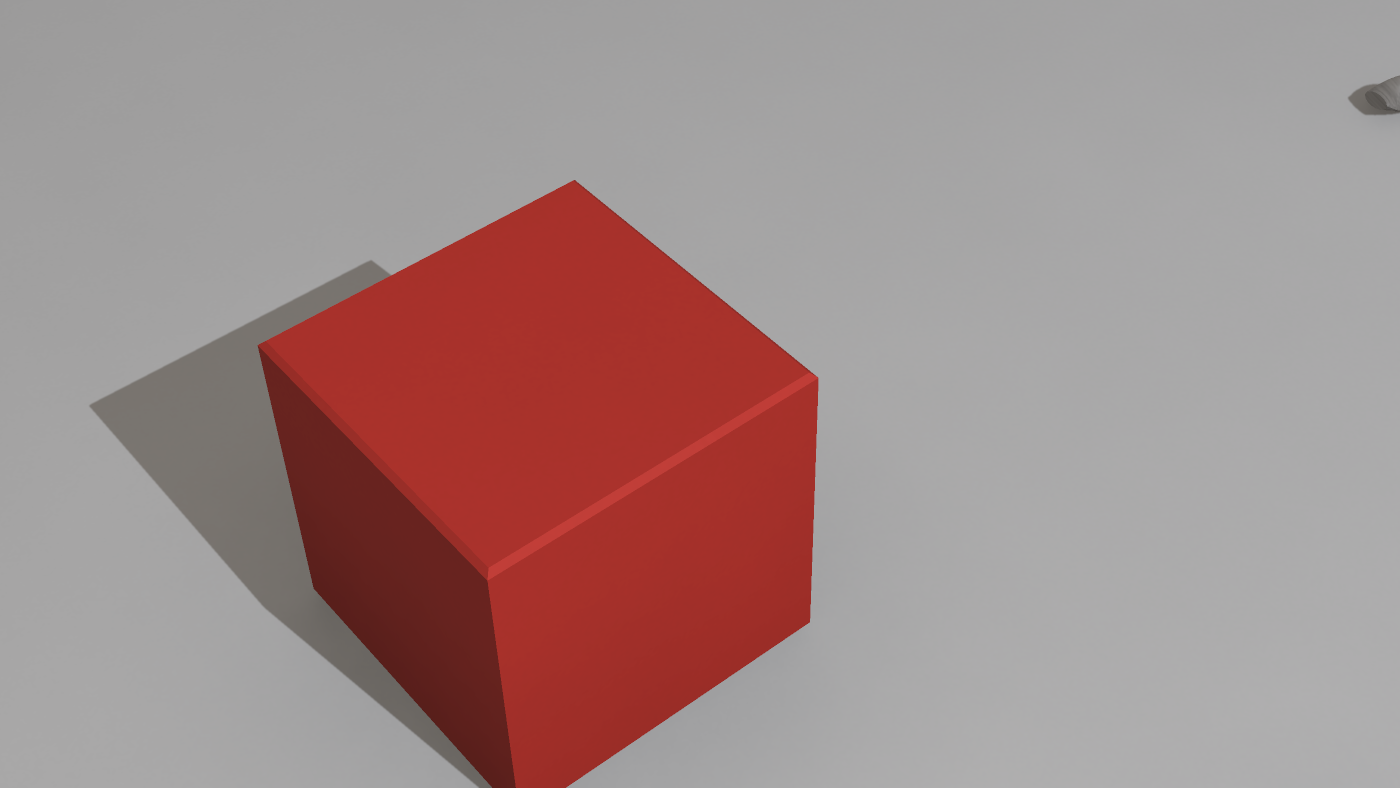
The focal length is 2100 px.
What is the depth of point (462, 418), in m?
0.262
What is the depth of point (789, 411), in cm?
26.8
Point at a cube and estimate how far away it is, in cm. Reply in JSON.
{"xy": [550, 484], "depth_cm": 25.4}
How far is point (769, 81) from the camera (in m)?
0.394
